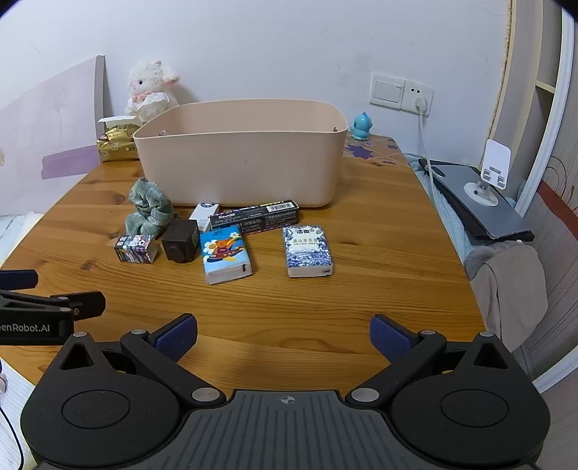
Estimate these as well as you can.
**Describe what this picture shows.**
A robot gripper is over a wooden table with a large pale bin, a crumpled grey-green cloth and several small packs and boxes on it.

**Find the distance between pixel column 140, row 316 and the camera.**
24.2 centimeters

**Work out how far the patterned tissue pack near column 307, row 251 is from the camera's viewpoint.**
28.8 centimeters

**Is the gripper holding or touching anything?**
No, the gripper is open and isn't holding anything.

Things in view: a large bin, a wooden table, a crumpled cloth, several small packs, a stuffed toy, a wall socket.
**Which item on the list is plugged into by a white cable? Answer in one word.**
Socket

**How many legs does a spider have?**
A spider has eight legs.

